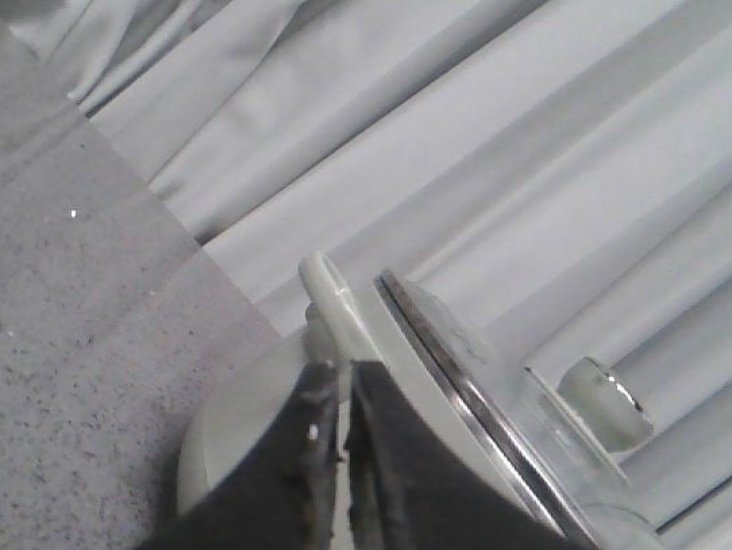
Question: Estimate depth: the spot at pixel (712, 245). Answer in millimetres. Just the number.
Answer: 769

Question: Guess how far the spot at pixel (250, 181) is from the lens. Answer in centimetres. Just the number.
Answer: 66.7

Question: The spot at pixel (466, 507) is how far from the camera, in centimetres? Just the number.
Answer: 7.2

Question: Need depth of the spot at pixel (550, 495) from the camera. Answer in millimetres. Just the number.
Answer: 232

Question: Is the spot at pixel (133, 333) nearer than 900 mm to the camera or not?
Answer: yes

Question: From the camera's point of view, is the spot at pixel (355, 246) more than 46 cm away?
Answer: yes

